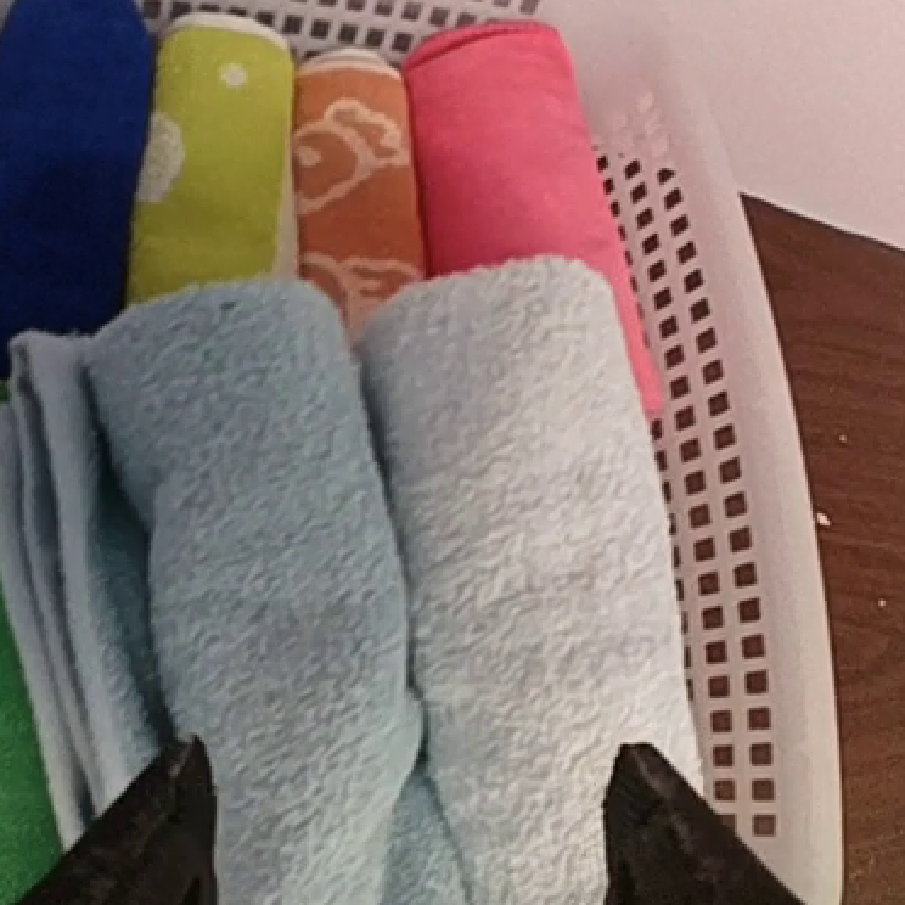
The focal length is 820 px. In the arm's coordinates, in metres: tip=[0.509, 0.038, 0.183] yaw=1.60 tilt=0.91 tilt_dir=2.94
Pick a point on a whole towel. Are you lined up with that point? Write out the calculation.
Whole towel: pixel (59, 125)
Spot straight below the gripper: (336, 770)
Gap right in the picture ≈ -0.080 m
Gap up in the picture ≈ 0.159 m
Picture right, in the arm's axes = (cos(yaw), sin(yaw)) = (cos(1.60), sin(1.60)) = (-0.029, 1.000)
Picture up, in the arm's axes = (-sin(yaw), cos(yaw)) = (-1.000, -0.029)
Move = gap right × picture right + gap up × picture up = -0.080 × (-0.029, 1.000) + 0.159 × (-1.000, -0.029) = (-0.157, -0.085) m
New position = tip + move = (0.509, 0.038) + (-0.157, -0.085) = (0.352, -0.047) m
Distance to move = √((-0.157)² + (-0.085)²) = 0.179 m
Lined up (within 0.02 m)? 0.179 ≥ 0.02, so no
